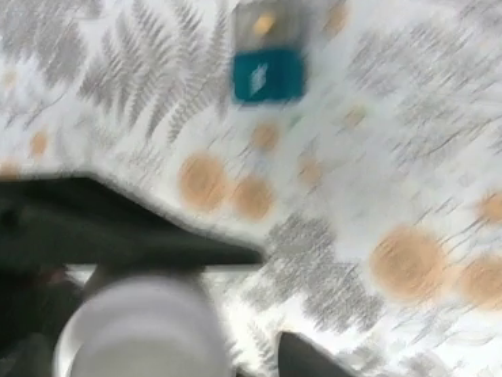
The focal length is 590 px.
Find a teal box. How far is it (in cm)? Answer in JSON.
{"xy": [269, 71], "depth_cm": 33.2}
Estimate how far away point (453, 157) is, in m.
0.300
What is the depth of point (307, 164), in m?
0.351
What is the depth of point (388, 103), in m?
0.316
